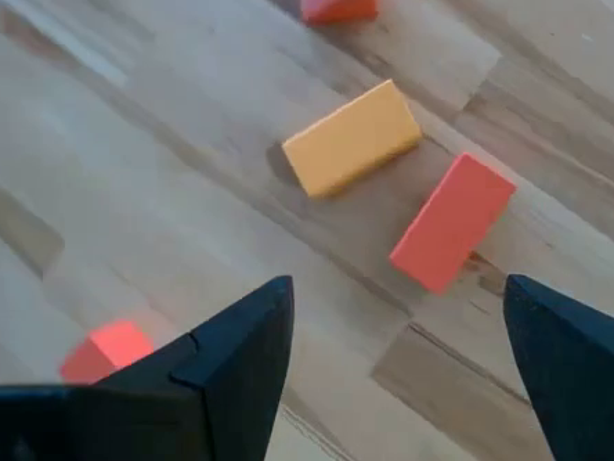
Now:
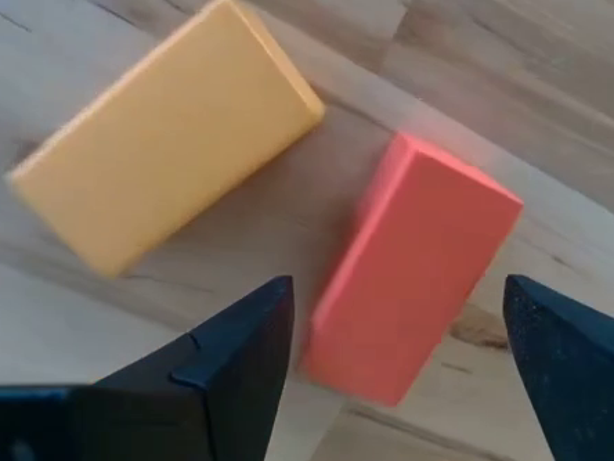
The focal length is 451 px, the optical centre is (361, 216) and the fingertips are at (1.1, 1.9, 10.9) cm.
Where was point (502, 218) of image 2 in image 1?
[503, 191]
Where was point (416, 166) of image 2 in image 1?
[463, 161]
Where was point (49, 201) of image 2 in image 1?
[295, 157]
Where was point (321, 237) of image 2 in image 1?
[409, 210]
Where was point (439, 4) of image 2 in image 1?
[488, 97]
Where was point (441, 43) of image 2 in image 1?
[488, 116]
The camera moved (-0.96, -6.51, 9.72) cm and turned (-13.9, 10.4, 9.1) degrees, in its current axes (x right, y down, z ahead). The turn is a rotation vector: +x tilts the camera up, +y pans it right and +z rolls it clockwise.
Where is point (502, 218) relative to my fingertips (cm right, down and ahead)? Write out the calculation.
Match in image 1: (503, 191)
Lens distortion: small
With the camera's turn undone = (503, 191) rotated by (13.9, -10.4, -9.1) degrees = (407, 65)
Disparity in y = 65 − 218 = -153 px
Pixels from centre = 65 − 216 = -151 px
Depth = (focal length × move down − pixels from centre × move ahead) ÷ disparity = (451 × (-6.51) − (-151) × 9.72) ÷ (-153) = (-2936.01 − (-1467.72)) ÷ (-153) = -1468.29 ÷ (-153) = 9.6 cm
Right of the camera = (x − centre x) × depth ÷ focal length = (502 − 361) × 9.6 ÷ 451 = 3.0 cm
Down from the camera = (y − centre y) × depth ÷ focal length = (218 − 216) × 9.6 ÷ 451 = 0.0 cm
From the fingertips = (right, down, depth) − fingertips = (3.0, 0.0, 9.6) − (1.1, 1.9, 10.9) = (1.9, -1.9, -1.3) cm
Between the fingers? no
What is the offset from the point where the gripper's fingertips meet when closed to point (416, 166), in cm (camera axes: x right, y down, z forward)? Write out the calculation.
Match in image 1: (463, 161)
Lens distortion: small
With the camera's turn undone = (463, 161) rotated by (13.9, -10.4, -9.1) degrees = (364, 37)
Disparity in y = 37 − 166 = -129 px
Pixels from centre = 37 − 216 = -179 px
Depth = (focal length × move down − pixels from centre × move ahead) ÷ disparity = (451 × (-6.51) − (-179) × 9.72) ÷ (-129) = (-2936.01 − (-1739.88)) ÷ (-129) = -1196.13 ÷ (-129) = 9.3 cm
Right of the camera = (x − centre x) × depth ÷ focal length = (416 − 361) × 9.3 ÷ 451 = 1.1 cm
Down from the camera = (y − centre y) × depth ÷ focal length = (166 − 216) × 9.3 ÷ 451 = -1.0 cm
From the fingertips = (right, down, depth) − fingertips = (1.1, -1.0, 9.3) − (1.1, 1.9, 10.9) = (0.0, -2.9, -1.6) cm
Between the fingers? no
